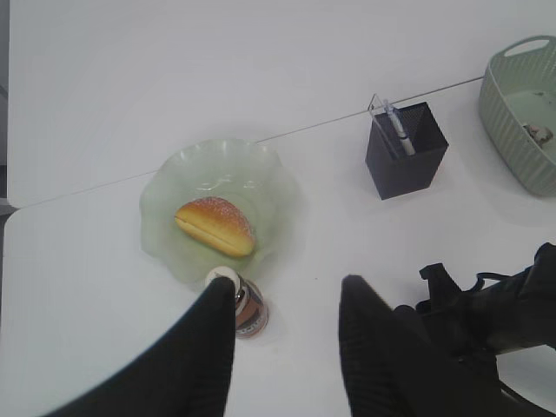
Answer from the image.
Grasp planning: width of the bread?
Around 62mm.

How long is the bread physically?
Around 109mm.

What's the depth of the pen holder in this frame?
Around 564mm.

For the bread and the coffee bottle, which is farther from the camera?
The bread.

